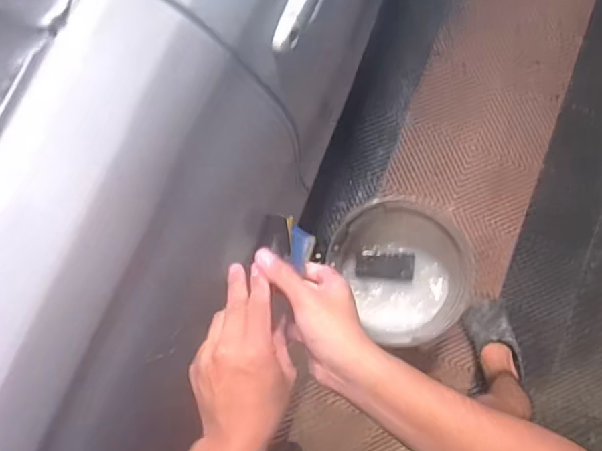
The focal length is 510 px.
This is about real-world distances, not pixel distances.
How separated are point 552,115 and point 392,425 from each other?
3.861 feet

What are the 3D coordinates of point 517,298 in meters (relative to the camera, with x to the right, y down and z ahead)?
(0.580, 0.194, 1.267)

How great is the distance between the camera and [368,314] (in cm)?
120.2

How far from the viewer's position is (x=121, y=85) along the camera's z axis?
465 millimetres

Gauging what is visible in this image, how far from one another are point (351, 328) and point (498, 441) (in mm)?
149

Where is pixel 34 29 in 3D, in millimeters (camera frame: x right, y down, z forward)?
(-184, -138, 430)

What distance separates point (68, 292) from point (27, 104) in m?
0.148

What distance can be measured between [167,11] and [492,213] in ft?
3.431

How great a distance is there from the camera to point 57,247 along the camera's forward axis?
0.450m

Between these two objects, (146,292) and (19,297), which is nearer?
(19,297)

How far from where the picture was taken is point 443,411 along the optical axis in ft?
1.243

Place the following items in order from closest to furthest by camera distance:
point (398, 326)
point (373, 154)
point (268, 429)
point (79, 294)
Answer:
point (268, 429) → point (79, 294) → point (398, 326) → point (373, 154)

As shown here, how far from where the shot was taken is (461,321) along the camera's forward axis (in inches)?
50.77

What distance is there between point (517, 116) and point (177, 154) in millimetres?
1094

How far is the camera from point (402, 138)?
4.597ft

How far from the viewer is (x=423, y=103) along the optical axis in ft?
4.626

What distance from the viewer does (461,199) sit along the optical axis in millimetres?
1330

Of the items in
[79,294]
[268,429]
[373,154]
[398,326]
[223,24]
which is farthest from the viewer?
[373,154]

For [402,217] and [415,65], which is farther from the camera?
[415,65]

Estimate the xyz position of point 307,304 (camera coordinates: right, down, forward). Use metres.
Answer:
(0.009, 0.070, 0.443)

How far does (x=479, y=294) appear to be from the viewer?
1.268 m

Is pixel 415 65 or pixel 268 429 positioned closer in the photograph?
pixel 268 429

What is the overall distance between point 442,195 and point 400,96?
303mm
